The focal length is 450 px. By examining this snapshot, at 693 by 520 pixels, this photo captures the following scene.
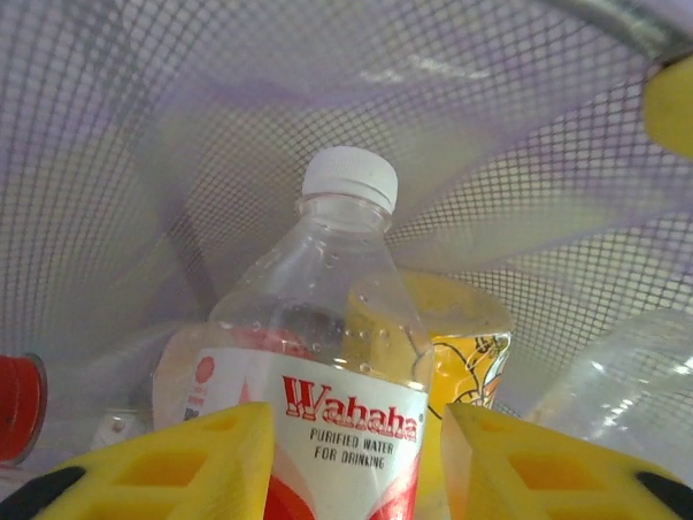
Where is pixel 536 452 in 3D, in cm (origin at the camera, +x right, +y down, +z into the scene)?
(3.0, 3.0, 7.0)

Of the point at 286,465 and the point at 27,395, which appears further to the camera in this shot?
the point at 27,395

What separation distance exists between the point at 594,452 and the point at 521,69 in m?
0.09

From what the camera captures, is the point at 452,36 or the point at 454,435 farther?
the point at 452,36

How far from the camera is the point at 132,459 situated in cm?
6.8

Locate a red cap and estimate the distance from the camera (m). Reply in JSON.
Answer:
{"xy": [7, 404], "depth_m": 0.124}

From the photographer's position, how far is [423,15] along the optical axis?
0.11 m

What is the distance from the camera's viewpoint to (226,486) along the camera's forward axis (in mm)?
64

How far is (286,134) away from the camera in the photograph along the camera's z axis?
0.464ft

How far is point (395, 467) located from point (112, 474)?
69mm

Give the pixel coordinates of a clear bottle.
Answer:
[633,375]

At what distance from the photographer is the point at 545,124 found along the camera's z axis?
0.13 metres

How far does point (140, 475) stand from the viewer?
6.8cm

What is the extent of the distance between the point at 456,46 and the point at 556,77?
0.091ft

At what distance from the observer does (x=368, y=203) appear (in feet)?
0.45

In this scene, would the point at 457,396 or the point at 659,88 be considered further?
the point at 457,396

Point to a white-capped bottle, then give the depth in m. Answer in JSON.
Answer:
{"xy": [349, 313], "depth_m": 0.123}

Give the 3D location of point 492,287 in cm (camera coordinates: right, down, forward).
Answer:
(6.0, 1.1, 18.5)

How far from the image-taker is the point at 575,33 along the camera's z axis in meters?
0.11

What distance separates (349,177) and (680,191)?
9.2 cm

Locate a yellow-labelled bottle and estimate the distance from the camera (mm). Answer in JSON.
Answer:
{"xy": [472, 346], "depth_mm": 162}
